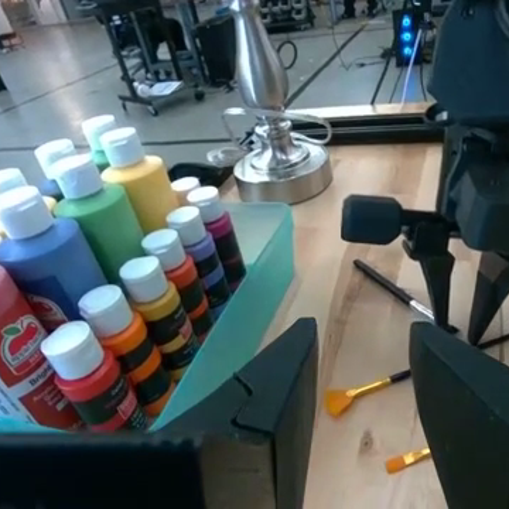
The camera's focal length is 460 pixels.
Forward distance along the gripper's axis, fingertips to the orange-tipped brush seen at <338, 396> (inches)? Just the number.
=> 6.7
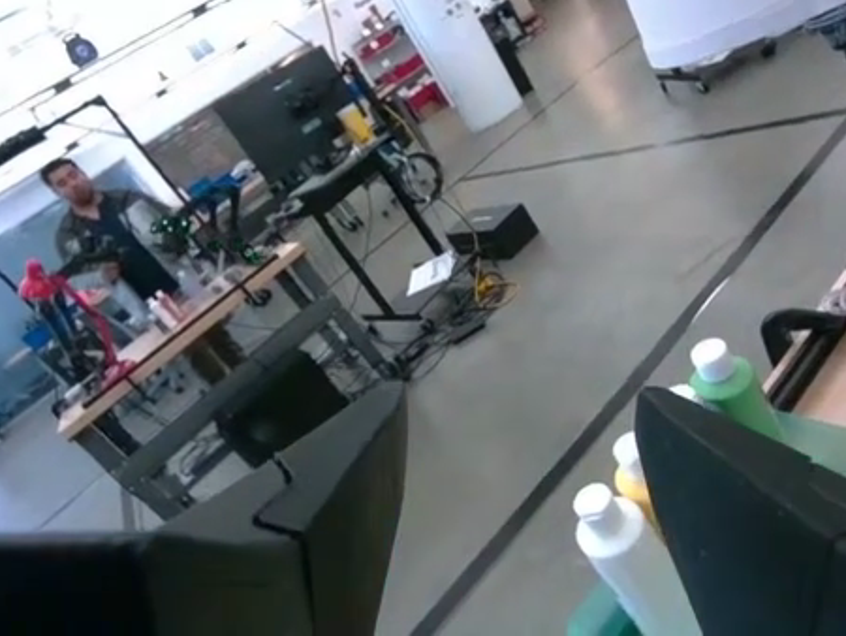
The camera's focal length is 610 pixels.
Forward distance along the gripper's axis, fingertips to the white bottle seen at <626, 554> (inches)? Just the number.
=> 8.8
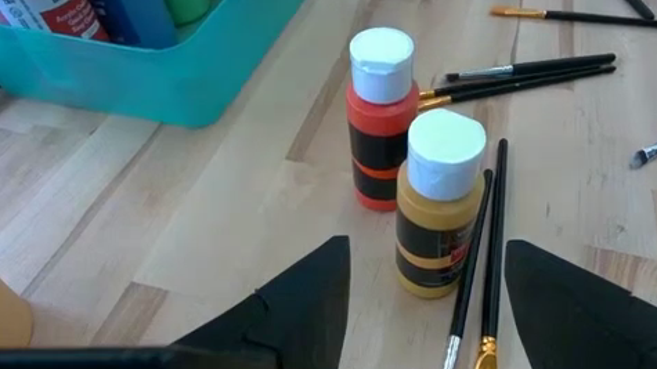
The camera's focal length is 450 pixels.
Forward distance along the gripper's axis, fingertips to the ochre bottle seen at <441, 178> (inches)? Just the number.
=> 2.1
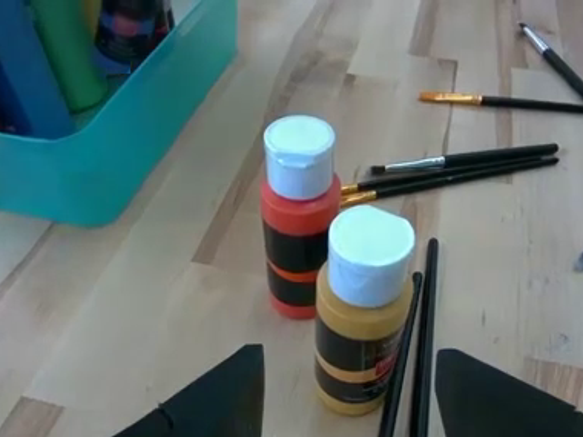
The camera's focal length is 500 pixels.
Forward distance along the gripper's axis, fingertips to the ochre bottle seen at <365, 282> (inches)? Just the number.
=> 2.1
